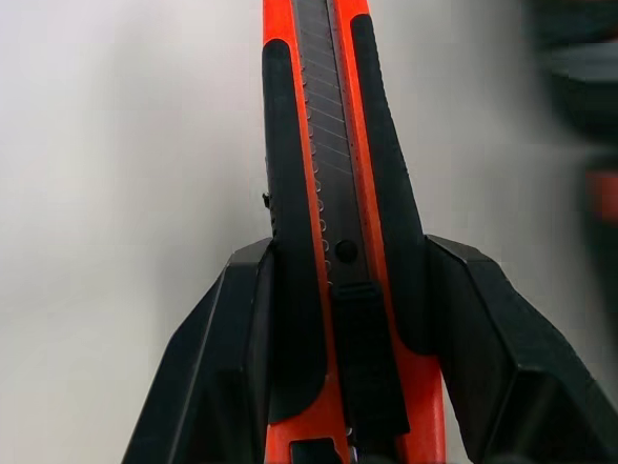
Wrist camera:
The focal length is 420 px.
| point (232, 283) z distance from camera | 7.2 cm |
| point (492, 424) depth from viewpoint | 6.3 cm |
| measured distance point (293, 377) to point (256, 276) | 2.2 cm |
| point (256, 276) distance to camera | 7.4 cm |
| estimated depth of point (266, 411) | 7.2 cm |
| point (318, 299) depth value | 8.5 cm |
